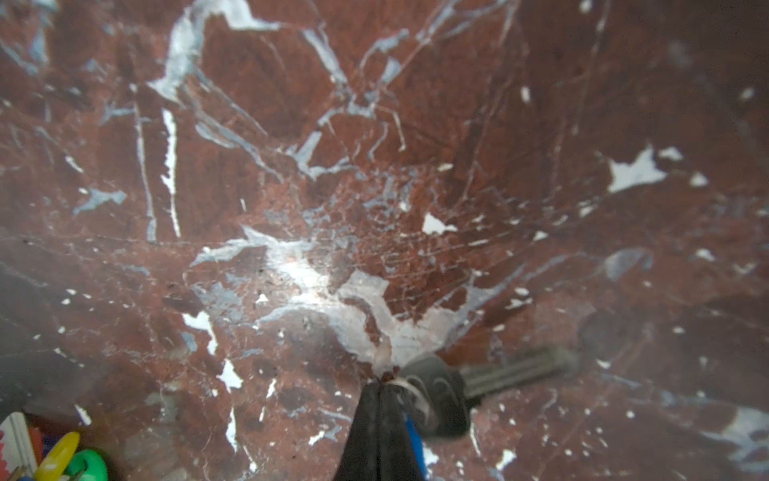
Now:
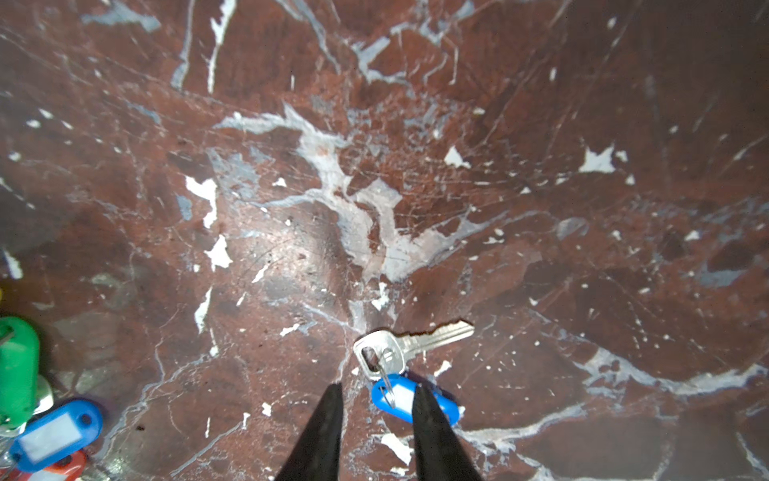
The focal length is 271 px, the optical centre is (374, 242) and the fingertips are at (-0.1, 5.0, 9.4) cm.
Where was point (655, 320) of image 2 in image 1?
out of view
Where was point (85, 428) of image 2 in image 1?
out of view
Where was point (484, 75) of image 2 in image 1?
[437, 127]
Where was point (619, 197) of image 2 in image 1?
[688, 206]
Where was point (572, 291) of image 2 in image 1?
[660, 340]
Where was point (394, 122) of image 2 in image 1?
[353, 209]
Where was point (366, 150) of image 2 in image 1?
[334, 245]
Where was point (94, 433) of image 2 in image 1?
out of view
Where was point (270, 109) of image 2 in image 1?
[232, 235]
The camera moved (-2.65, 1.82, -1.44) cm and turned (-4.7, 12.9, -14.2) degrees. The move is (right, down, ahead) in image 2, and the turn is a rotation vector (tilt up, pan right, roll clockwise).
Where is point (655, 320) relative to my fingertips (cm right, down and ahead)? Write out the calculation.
In image 1: out of view, so can't triangulate
Estimated depth ≈ 11.8 cm
Right of the camera ≈ 12.3 cm
Down from the camera ≈ 3.2 cm
Offset = (right, down, depth) - fingertips = (12.3, 3.2, 11.8) - (-0.1, 5.0, 9.4) = (12.4, -1.8, 2.4) cm
Between the fingers? no
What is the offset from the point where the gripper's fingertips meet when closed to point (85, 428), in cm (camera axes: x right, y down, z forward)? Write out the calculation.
In image 1: out of view, so can't triangulate
Estimated depth ≈ 13.2 cm
Right of the camera ≈ -14.2 cm
Down from the camera ≈ 8.5 cm
Offset = (right, down, depth) - fingertips = (-14.2, 8.5, 13.2) - (-0.1, 5.0, 9.4) = (-14.1, 3.5, 3.8) cm
Between the fingers? no
